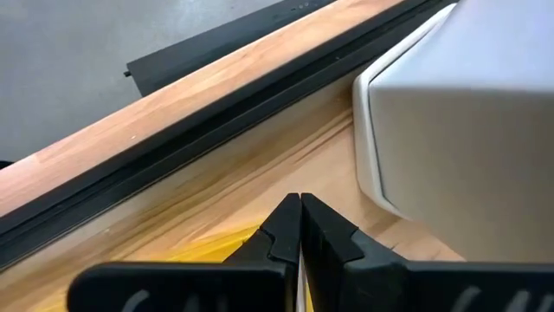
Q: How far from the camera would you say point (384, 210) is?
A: 152 mm.
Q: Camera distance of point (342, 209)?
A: 150 mm.
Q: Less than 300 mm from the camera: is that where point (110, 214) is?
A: Yes.
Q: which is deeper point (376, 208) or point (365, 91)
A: Point (376, 208).
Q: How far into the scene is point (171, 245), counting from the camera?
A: 134 mm.
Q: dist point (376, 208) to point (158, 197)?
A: 113 mm.
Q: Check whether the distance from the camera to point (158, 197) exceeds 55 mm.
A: Yes.
